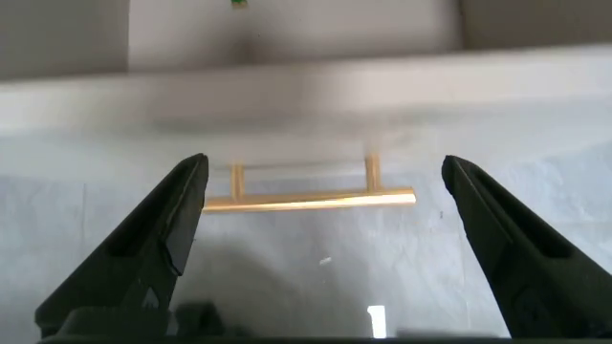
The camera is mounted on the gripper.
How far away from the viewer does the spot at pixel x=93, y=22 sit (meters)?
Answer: 0.245 meters.
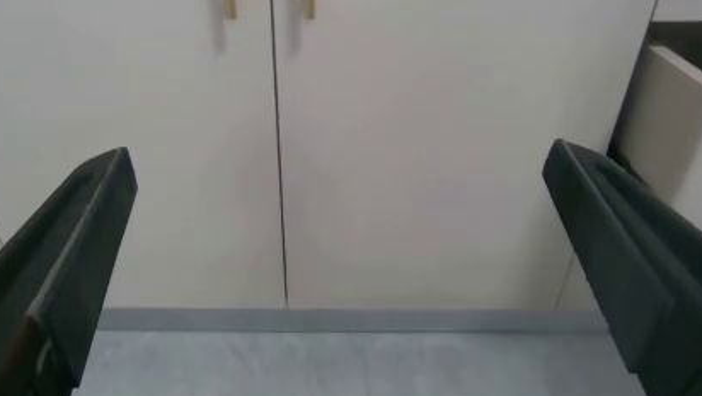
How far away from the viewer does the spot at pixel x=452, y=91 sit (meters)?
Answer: 0.662 meters.
